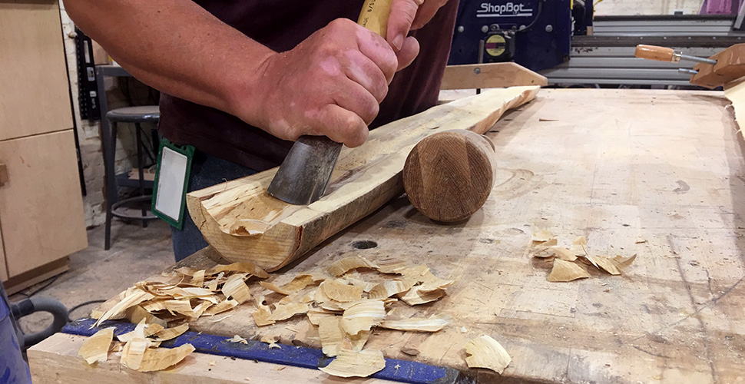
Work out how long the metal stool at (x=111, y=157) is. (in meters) 0.56
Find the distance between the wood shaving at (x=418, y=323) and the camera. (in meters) 0.71
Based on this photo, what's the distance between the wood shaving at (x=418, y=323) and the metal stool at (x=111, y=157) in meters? 2.49
